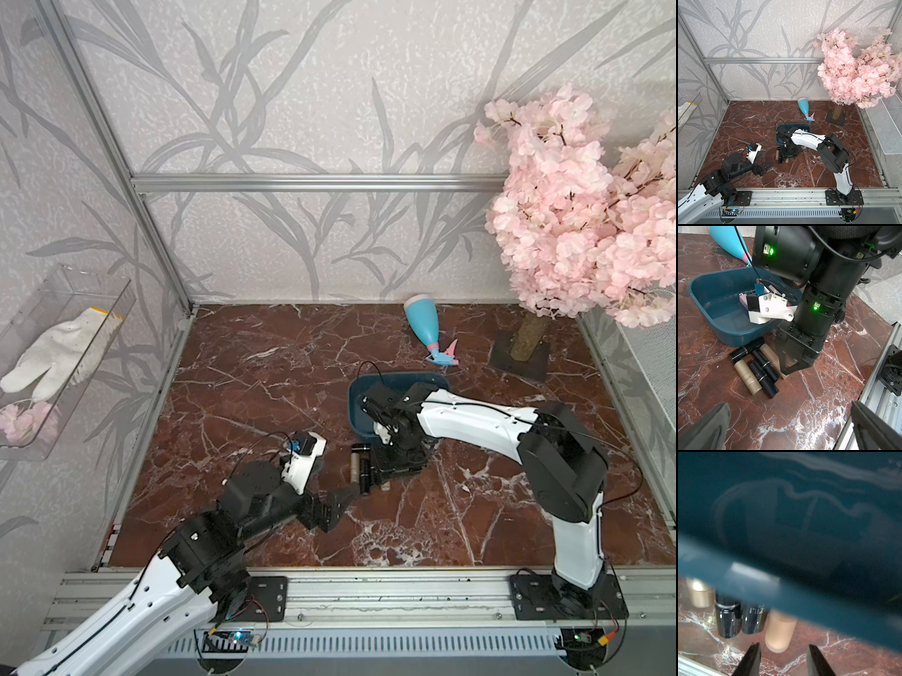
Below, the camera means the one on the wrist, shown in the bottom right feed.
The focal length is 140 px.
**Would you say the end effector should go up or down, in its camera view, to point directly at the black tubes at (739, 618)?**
up

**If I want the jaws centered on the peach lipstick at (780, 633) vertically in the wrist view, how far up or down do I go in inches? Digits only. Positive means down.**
-0.3

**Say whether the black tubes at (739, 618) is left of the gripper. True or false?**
True

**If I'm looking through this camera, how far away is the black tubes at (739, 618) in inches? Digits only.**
4.2

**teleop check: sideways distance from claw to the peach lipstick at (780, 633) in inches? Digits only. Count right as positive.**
-0.1

